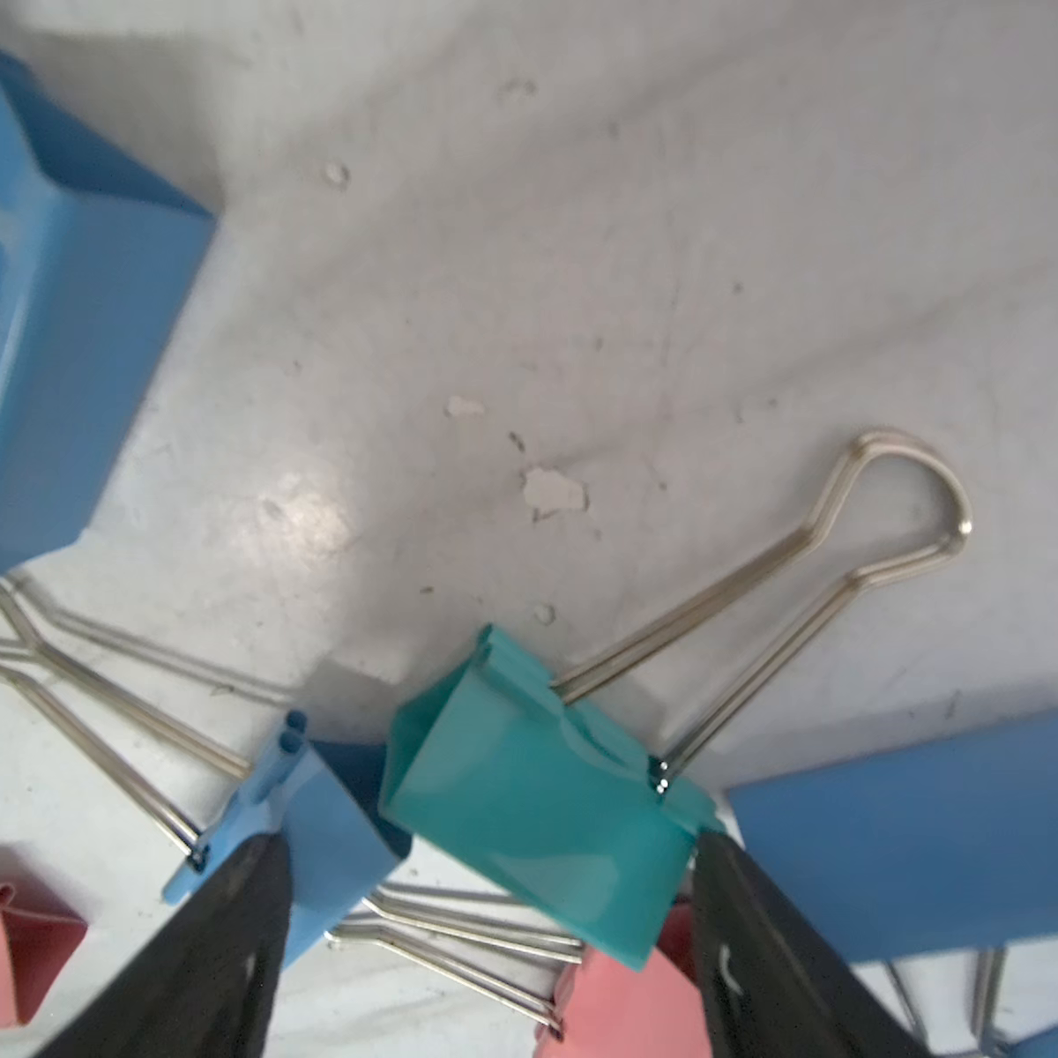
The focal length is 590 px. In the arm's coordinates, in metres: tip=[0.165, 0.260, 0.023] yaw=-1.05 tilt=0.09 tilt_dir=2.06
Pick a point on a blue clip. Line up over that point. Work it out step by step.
Blue clip: pixel (324, 825)
Going straight down, the gripper lands at: (500, 809)
Gap right in the image ≈ -0.025 m
Gap up in the image ≈ 0.011 m, after correcting for the viewing angle (in raw pixels, the point is below the landing spot)
Image right, in the arm's axes = (cos(yaw), sin(yaw)) = (cos(-1.05), sin(-1.05)) = (0.498, -0.867)
Image up, in the arm's axes = (-sin(yaw), cos(yaw)) = (0.867, 0.498)
Move = gap right × image right + gap up × image up = -0.025 × (0.498, -0.867) + 0.011 × (0.867, 0.498) = (-0.003, 0.027) m
New position = tip + move = (0.165, 0.260) + (-0.003, 0.027) = (0.162, 0.287) m
Length of the move = √((-0.003)² + 0.027²) = 0.027 m
Lined up before the move (within 0.02 m)? 0.027 ≥ 0.02, so no
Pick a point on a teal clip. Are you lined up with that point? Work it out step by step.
Teal clip: pixel (536, 805)
Going straight down, the gripper lands at: (500, 809)
Gap right in the image ≈ 0.006 m
Gap up in the image ≈ 0.015 m
Image right, in the arm's axes = (cos(yaw), sin(yaw)) = (cos(-1.05), sin(-1.05)) = (0.498, -0.867)
Image up, in the arm's axes = (-sin(yaw), cos(yaw)) = (0.867, 0.498)
Move = gap right × image right + gap up × image up = 0.006 × (0.498, -0.867) + 0.015 × (0.867, 0.498) = (0.016, 0.002) m
New position = tip + move = (0.165, 0.260) + (0.016, 0.002) = (0.181, 0.262) m
Length of the move = √(0.016² + 0.002²) = 0.016 m
Lined up (within 0.02 m)? 0.016 < 0.02, so yes
